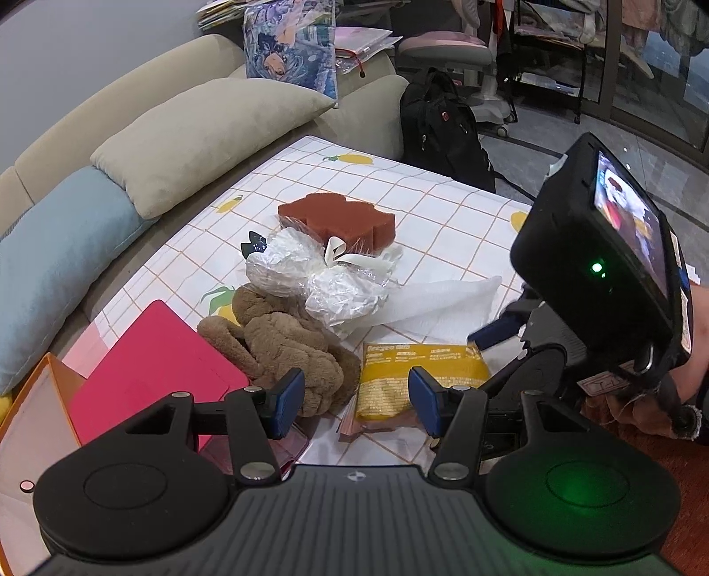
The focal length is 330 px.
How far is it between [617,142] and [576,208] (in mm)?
1829

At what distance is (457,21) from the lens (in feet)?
4.339

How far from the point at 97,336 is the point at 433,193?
50.3cm

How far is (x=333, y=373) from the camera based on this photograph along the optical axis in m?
0.220

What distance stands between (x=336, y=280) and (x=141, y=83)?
1.182 meters

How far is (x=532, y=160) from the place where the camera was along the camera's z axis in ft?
3.646

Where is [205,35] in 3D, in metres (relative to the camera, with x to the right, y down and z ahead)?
(-0.654, -1.131, 0.986)

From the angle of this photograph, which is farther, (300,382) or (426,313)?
(426,313)

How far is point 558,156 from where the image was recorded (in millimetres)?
1118

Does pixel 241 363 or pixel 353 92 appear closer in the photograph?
pixel 241 363

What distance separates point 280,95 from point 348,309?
21.10 inches

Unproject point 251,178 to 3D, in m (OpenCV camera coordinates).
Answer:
(-0.178, -0.198, 0.518)

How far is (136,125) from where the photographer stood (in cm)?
55.1

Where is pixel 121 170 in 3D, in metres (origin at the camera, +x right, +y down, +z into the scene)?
(-0.429, -0.229, 0.459)

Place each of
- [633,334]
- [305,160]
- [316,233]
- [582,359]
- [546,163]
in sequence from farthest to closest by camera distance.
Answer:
1. [546,163]
2. [305,160]
3. [316,233]
4. [582,359]
5. [633,334]

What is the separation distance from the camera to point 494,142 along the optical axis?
3.992 feet

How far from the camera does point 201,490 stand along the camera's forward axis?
0.164ft

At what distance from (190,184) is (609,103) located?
2.076 m

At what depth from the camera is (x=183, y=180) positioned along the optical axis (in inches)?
18.01

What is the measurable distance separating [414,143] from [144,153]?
655 mm

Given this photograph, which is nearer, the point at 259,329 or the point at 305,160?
the point at 259,329

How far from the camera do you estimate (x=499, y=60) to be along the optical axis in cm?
109.0

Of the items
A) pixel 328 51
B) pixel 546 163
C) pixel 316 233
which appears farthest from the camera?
pixel 546 163
